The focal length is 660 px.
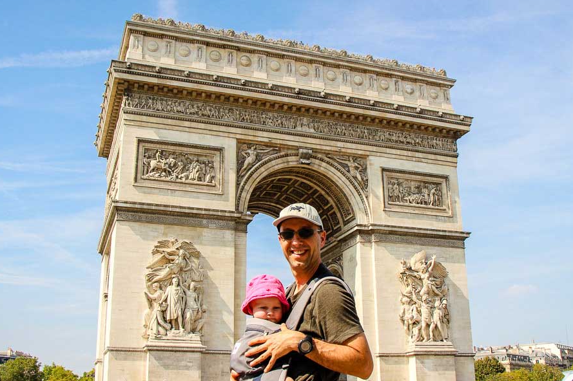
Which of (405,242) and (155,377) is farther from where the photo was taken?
(405,242)

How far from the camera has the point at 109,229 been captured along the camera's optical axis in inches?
1046

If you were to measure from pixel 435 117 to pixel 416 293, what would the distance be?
810 centimetres

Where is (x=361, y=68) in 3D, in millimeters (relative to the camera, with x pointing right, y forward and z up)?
(3331, 29414, 5436)

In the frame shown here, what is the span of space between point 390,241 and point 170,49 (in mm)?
11910

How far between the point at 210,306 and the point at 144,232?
3.59 metres

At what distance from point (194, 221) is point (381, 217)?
7977 mm

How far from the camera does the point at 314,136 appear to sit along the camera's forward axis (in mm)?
27671

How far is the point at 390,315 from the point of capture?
2637 cm

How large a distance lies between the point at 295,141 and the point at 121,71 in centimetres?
741

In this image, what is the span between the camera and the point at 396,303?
87.4 feet

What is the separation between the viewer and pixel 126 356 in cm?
2240

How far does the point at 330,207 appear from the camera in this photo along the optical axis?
29166 millimetres

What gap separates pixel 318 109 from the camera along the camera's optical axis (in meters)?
27.7

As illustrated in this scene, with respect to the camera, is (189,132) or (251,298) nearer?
(251,298)

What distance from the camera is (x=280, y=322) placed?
324cm

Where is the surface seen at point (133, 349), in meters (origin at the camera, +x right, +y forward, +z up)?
(-5.23, 22.51, -5.44)

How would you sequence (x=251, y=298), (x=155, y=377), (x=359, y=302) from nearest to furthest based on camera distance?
1. (x=251, y=298)
2. (x=155, y=377)
3. (x=359, y=302)

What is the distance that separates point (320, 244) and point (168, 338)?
66.1 feet

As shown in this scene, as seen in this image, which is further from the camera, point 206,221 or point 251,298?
point 206,221

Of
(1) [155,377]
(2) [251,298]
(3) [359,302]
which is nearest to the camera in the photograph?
(2) [251,298]

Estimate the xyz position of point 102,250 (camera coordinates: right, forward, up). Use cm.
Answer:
(-835, 2993, -270)

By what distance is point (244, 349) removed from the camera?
304 cm
